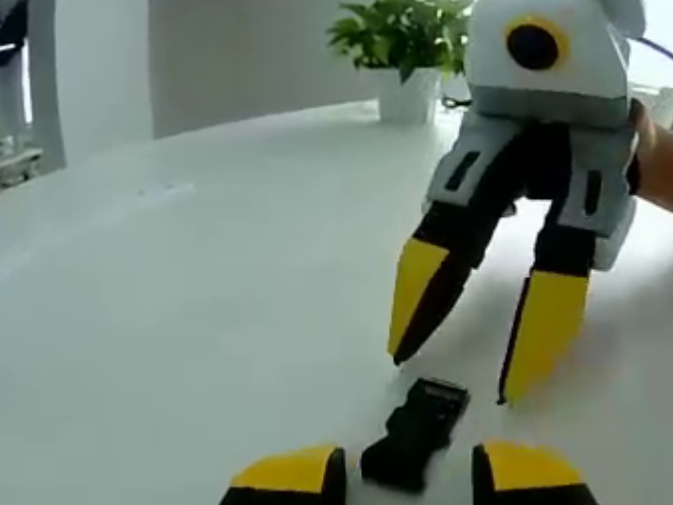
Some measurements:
- what depth is the black plastic buckle seen at (414, 434) at
Give it in millimetres. Reply in plain English.
- It's roughly 124 millimeters from the lens.
- In this image, is the potted plant seen at (404, 42) over 500 millimeters away from the camera? True or false?
- true
- How far apart, point to point, are the potted plant seen at (404, 42) and the black plastic buckle seen at (414, 434) (millimetres)? Reply in plain English.
- It's about 849 millimeters.
- Let me know the depth of the surface at (132, 120). Give it in millimetres. Reply in plain English.
- I'd say 2744 millimeters.
